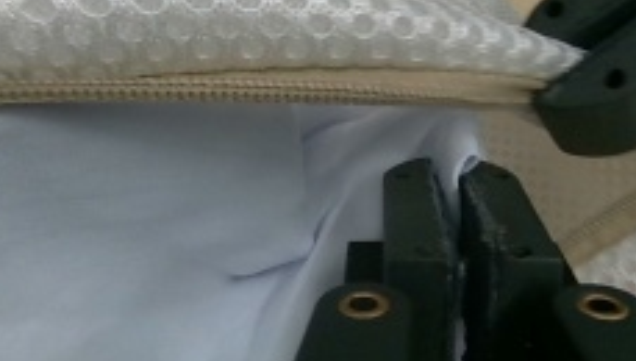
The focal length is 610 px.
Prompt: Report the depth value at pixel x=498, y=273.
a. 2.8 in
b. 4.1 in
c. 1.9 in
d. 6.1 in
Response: a

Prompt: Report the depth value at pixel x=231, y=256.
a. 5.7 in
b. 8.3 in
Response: a

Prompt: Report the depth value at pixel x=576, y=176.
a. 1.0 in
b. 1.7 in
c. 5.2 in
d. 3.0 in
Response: c

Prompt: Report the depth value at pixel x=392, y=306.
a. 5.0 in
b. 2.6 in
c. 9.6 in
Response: b

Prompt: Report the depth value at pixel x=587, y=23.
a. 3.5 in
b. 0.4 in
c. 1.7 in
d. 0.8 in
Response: a

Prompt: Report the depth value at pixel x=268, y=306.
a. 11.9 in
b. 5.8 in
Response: b

